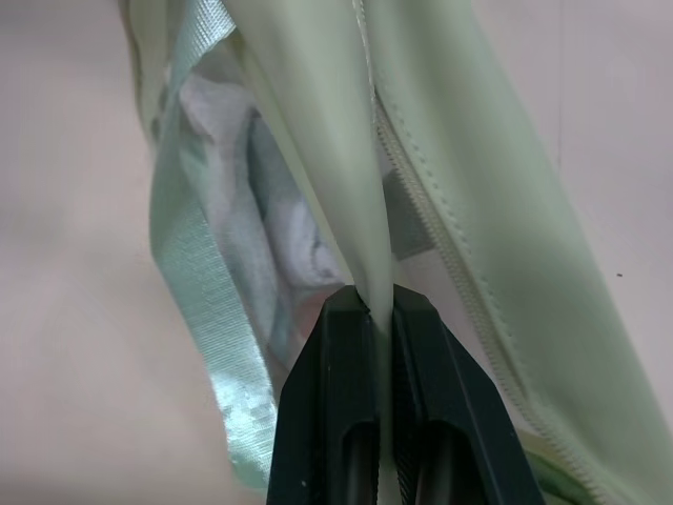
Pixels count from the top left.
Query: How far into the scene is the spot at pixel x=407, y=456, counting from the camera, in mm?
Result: Looks like 67 mm.
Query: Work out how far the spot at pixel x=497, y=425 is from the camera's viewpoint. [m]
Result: It's roughly 0.063 m from the lens.
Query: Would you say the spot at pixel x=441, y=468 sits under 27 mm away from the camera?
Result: No
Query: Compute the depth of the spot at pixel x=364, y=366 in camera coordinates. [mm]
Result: Maybe 66 mm.
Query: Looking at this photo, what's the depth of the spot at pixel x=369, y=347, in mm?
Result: Roughly 70 mm.
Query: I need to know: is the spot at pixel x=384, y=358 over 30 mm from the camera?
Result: Yes
